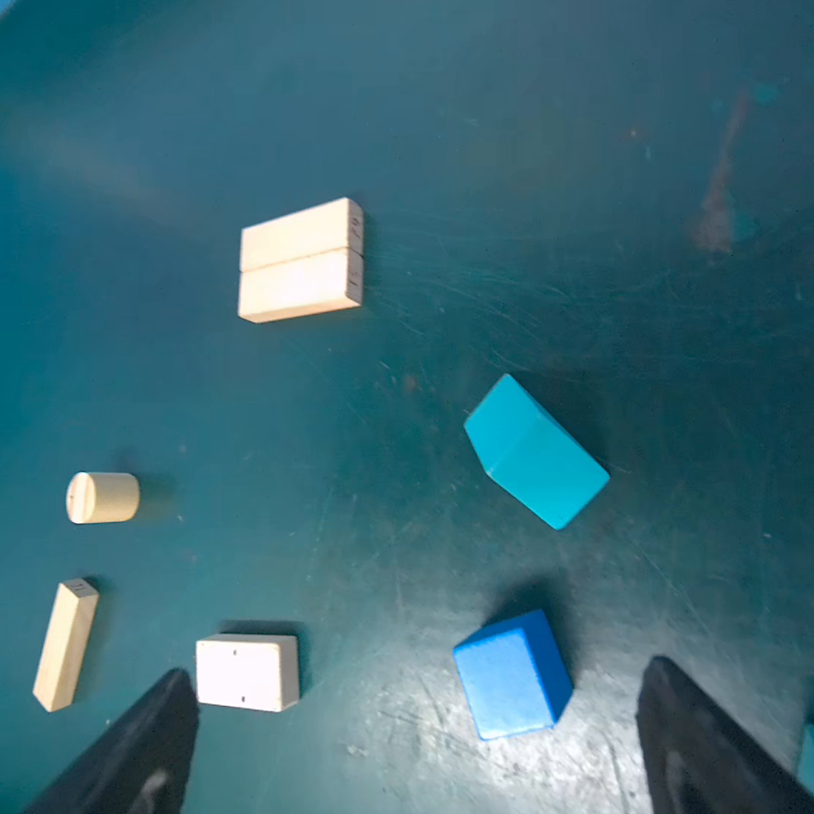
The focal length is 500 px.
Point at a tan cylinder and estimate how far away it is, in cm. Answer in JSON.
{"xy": [100, 500], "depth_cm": 30.9}
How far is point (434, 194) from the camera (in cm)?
24.5
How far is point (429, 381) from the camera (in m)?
0.23
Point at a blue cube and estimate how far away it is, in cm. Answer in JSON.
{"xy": [534, 460], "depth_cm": 18.5}
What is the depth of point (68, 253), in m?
0.41
